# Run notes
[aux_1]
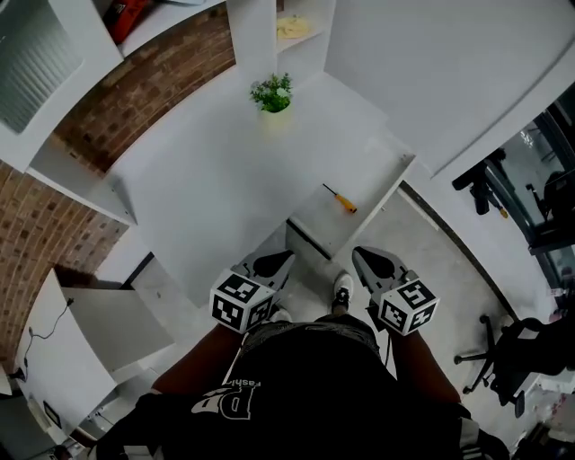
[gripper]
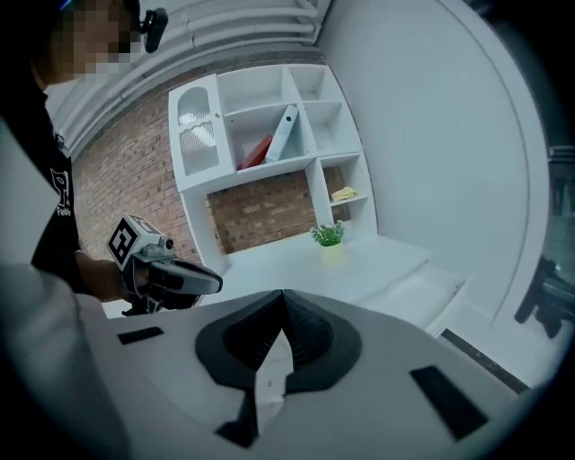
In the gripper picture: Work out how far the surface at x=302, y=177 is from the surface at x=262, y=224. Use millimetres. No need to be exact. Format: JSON {"value_mm": 441}
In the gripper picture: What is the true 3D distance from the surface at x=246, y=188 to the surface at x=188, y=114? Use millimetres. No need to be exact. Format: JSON {"value_mm": 563}
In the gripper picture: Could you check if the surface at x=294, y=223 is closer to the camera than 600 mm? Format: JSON {"value": false}
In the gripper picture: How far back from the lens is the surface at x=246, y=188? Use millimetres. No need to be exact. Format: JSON {"value_mm": 903}
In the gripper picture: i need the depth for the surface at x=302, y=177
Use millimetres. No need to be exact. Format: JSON {"value_mm": 945}
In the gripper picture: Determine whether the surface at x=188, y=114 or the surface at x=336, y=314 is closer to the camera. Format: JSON {"value": "surface at x=336, y=314"}
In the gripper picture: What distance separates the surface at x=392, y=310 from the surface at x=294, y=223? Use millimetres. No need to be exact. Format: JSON {"value_mm": 766}
